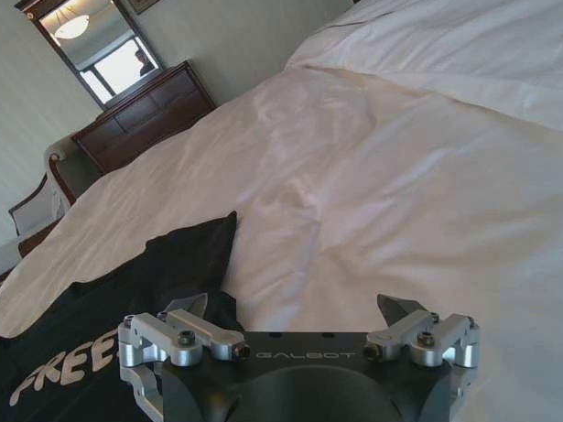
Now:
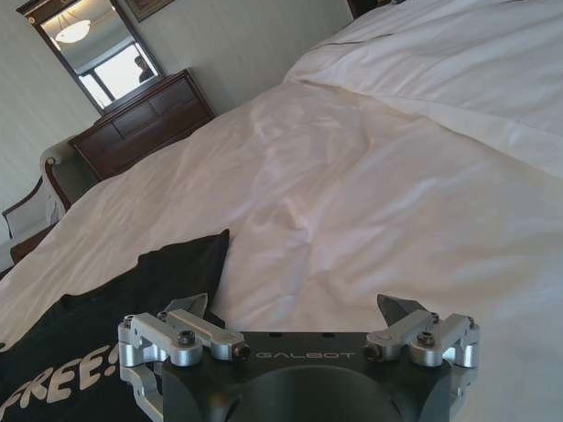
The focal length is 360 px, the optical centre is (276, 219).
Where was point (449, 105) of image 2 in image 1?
[459, 75]
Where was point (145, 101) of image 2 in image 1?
[146, 94]
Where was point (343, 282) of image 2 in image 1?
[355, 255]
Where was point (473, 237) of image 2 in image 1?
[489, 203]
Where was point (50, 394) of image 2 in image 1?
[64, 377]
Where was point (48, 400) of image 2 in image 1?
[62, 382]
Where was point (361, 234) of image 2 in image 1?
[371, 208]
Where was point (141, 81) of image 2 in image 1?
[142, 75]
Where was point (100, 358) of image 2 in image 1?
[111, 340]
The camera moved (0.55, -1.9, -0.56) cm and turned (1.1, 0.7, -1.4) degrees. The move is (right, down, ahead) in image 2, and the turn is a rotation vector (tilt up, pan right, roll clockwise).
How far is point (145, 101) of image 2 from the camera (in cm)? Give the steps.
Same point in image 1: (146, 94)
Lens distortion: small
Without the rotation = (146, 94) rotated by (-1.1, -0.7, 1.4) degrees = (145, 98)
Parallax in y = 98 - 101 = -3 px, too small to triangulate
Estimated depth ~ 293.4 cm
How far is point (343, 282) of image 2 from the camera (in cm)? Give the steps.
Same point in image 1: (355, 255)
Lens distortion: small
Without the rotation = (355, 255) rotated by (-1.1, -0.7, 1.4) degrees = (350, 264)
Parallax in y = 264 - 282 = -18 px
Pixels from centre = 264 - 219 = 45 px
Depth = (focal length * move down - pixels from centre * move ahead) / parallax = (360 * (-1.9) - 45 * (-0.56)) / (-18) = (-684 - (-25.2)) / (-18) = -658.8 / (-18) = 36.6 cm
